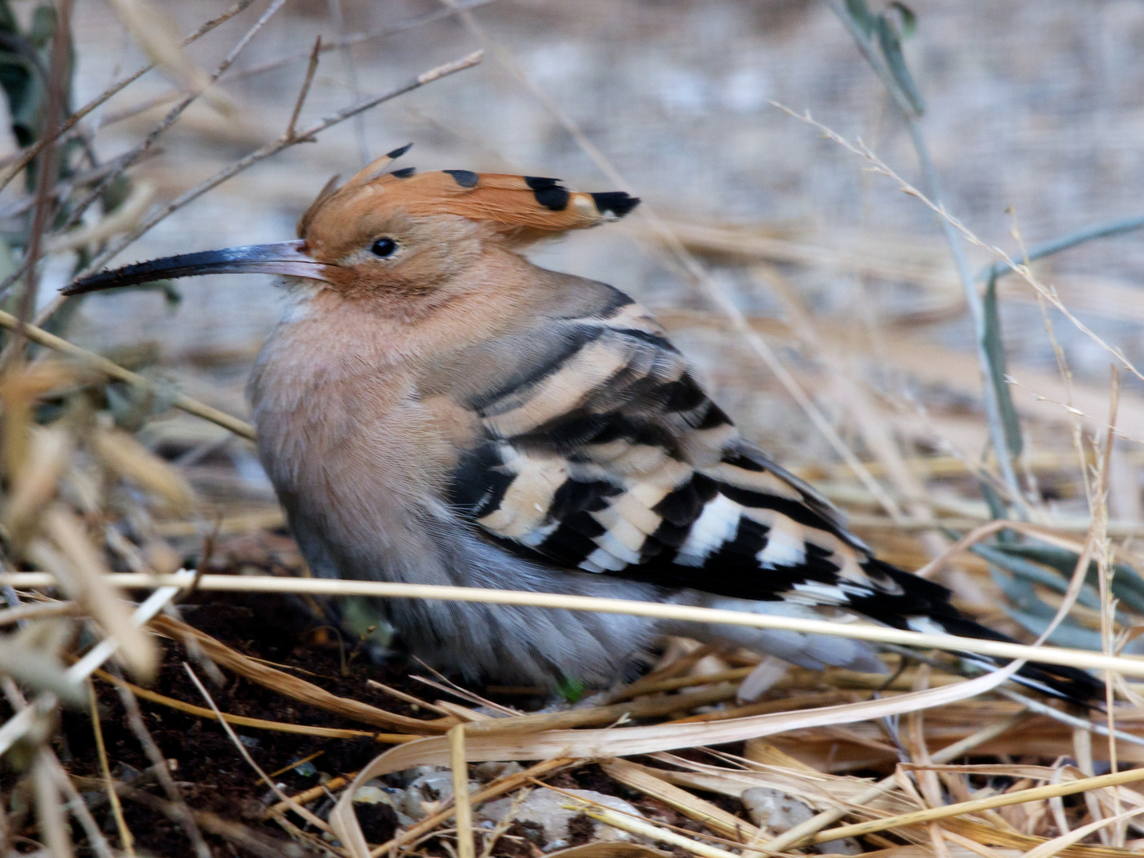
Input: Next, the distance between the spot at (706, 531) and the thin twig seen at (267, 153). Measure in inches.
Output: about 4.8in
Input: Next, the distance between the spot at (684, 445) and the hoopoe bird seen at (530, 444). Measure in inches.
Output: about 1.4in
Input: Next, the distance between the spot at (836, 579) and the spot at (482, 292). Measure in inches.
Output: about 4.0in
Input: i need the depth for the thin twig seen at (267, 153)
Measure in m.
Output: about 0.341m
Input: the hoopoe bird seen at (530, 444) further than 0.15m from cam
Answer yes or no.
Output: yes
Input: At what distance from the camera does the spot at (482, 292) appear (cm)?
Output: about 37.1cm
